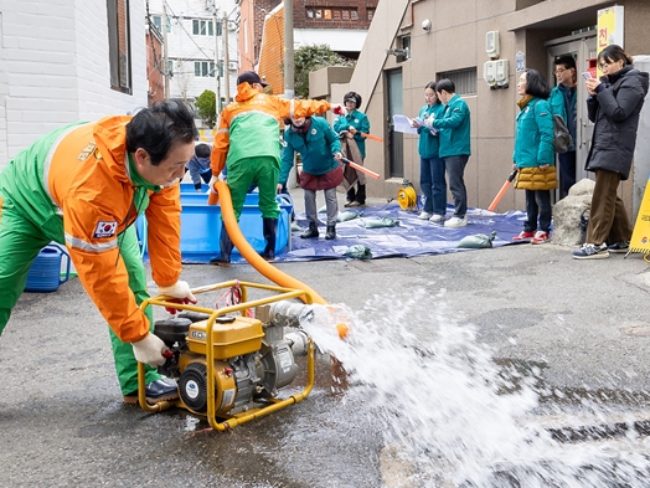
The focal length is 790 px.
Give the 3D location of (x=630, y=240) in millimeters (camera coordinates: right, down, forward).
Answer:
(3029, -37, 7714)

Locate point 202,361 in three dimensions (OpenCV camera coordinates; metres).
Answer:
(-0.56, 0.54, 3.65)

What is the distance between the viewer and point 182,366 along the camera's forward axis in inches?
149

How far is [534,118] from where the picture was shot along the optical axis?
29.0 feet

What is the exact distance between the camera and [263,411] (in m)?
3.74

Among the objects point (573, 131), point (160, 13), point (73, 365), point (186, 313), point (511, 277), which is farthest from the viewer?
point (160, 13)

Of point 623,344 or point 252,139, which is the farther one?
point 252,139

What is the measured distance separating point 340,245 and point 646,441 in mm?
6397

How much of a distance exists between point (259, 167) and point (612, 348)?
406 centimetres

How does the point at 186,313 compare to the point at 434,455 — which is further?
the point at 186,313

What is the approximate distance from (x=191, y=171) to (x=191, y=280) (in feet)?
13.5

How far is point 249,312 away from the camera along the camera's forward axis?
13.2ft

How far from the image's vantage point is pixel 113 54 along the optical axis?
34.0 feet

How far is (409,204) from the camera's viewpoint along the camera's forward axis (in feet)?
43.7

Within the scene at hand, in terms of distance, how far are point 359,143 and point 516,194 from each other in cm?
448

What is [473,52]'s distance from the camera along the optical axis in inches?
504

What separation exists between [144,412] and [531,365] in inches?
84.8

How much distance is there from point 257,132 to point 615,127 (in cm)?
341

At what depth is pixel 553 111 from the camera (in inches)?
359

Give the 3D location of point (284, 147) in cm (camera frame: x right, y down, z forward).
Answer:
(-54, -129, 1057)

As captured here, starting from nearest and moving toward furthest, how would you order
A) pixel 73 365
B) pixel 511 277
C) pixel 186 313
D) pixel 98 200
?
pixel 98 200, pixel 186 313, pixel 73 365, pixel 511 277

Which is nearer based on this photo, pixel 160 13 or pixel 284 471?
pixel 284 471

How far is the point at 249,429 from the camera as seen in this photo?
375 cm
